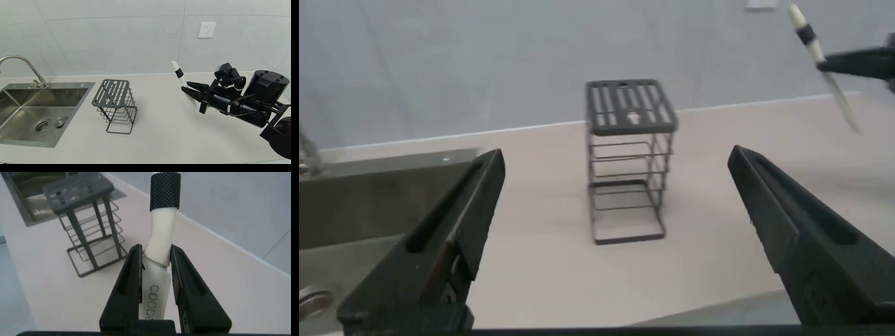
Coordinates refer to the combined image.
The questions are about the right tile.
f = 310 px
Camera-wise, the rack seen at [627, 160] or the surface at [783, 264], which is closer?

The surface at [783, 264], by the look of it.

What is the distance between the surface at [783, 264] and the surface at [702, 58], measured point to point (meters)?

About 0.814 meters, straight-line.

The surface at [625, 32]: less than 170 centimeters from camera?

yes

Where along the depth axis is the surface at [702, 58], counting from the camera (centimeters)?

80.2 centimeters, roughly.

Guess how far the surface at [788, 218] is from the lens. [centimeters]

Its depth is about 8.9 centimeters.

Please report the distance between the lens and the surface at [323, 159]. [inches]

About 26.6 inches from the camera.

